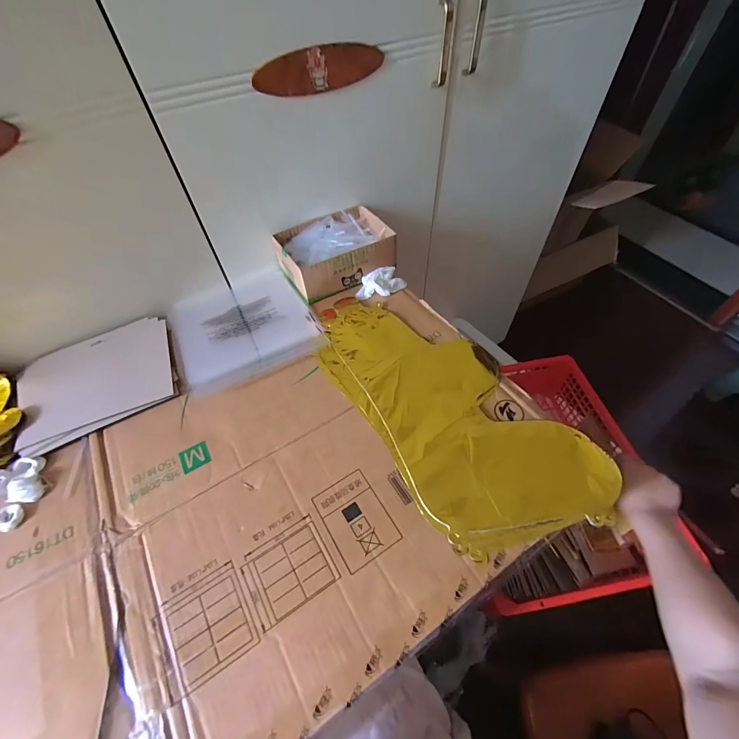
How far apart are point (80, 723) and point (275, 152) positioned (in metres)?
0.74

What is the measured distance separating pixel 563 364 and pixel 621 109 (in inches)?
51.42

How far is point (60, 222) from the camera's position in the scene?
0.51 meters

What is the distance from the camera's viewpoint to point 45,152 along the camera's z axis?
0.41m

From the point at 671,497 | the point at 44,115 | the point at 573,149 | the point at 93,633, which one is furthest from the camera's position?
the point at 573,149

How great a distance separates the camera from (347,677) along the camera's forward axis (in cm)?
31.1

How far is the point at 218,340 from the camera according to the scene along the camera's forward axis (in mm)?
553

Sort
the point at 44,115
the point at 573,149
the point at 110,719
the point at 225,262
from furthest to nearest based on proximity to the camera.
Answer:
the point at 573,149, the point at 225,262, the point at 44,115, the point at 110,719

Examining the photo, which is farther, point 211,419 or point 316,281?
point 316,281

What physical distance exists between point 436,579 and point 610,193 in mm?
1187

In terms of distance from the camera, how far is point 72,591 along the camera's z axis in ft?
1.16

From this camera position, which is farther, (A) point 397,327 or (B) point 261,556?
(A) point 397,327

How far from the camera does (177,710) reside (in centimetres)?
30.3

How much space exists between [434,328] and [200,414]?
1.186 ft

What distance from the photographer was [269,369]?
51.3cm

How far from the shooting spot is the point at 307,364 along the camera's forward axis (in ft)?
1.70

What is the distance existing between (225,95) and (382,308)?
38.9 cm

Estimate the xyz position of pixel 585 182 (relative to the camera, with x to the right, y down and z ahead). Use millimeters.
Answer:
(769, -663, 1239)

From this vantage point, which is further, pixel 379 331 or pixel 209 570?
pixel 379 331

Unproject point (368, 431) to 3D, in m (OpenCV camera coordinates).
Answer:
(-0.001, 0.079, 0.445)

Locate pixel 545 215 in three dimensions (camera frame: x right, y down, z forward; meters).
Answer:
(0.555, -0.484, 1.099)

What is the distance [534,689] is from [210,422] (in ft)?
2.15

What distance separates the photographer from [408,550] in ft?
1.21
